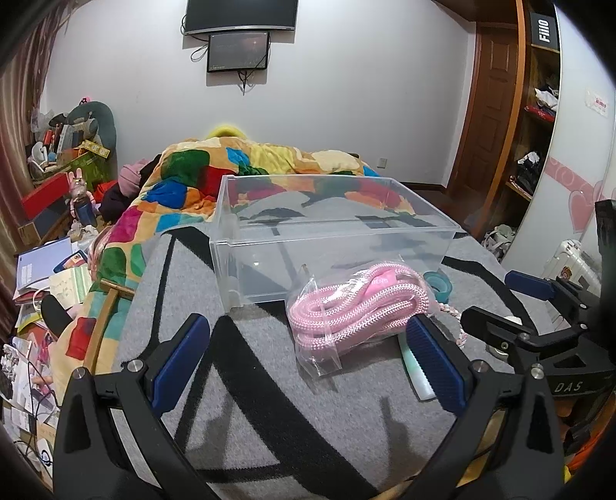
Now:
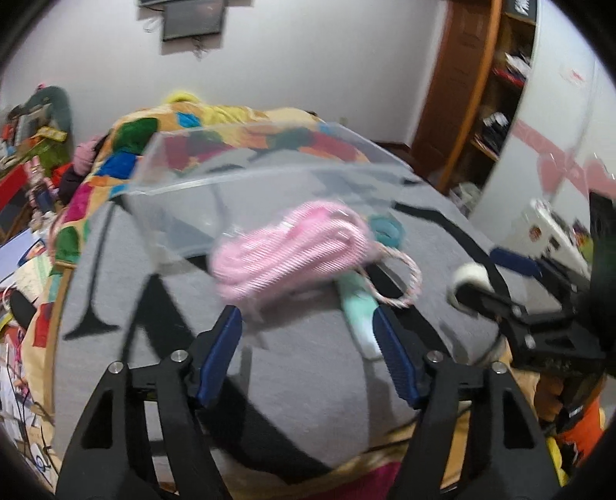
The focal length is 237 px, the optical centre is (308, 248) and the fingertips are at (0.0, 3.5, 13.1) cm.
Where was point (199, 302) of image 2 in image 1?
[273, 347]
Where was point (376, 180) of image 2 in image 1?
[428, 236]
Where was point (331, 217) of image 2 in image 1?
[398, 278]
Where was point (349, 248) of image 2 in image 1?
[413, 307]
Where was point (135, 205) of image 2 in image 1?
[216, 254]
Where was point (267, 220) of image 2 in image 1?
[335, 274]
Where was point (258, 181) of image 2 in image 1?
[330, 240]
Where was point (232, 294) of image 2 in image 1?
[313, 344]
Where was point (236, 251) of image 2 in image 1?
[316, 306]
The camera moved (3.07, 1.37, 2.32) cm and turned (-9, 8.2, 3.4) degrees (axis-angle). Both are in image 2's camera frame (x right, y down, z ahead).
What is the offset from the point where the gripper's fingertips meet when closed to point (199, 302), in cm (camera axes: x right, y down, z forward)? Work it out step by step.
In image 1: (273, 347)
Lens distortion: too large to triangulate
Estimated depth ≈ 15.9 cm
Right of the camera ≈ -8.0 cm
Down from the camera ≈ 4.0 cm
From the fingertips = (right, down, depth) - fingertips = (-8.0, 4.0, 15.9) - (0.0, 3.5, 13.1) = (-8.0, 0.5, 2.8) cm
If I closed now, would that point be between the fingertips? no
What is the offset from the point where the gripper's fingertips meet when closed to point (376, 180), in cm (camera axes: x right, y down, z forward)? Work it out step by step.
In image 1: (428, 236)
Lens distortion: too large to triangulate
Estimated depth ≈ 21.5 cm
Right of the camera ≈ 6.6 cm
Down from the camera ≈ -6.6 cm
From the fingertips = (right, down, depth) - fingertips = (6.6, -6.6, 21.5) - (0.0, 3.5, 13.1) = (6.6, -10.1, 8.4) cm
If I closed now, would that point be between the fingertips? no
